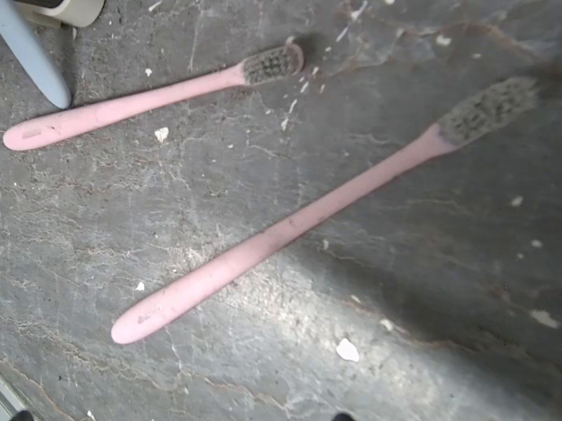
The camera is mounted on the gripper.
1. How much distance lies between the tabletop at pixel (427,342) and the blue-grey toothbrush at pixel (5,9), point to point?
20.5cm.
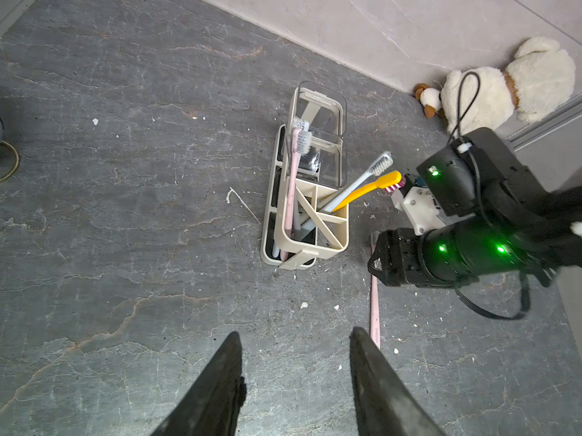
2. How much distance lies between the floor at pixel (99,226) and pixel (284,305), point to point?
25.0cm.
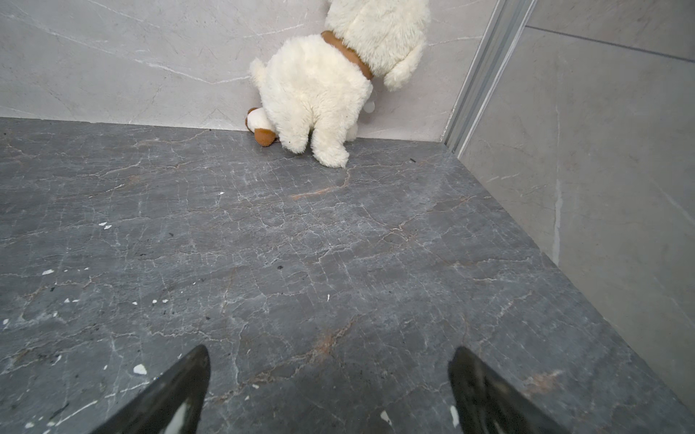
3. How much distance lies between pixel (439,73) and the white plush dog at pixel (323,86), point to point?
22.6cm.
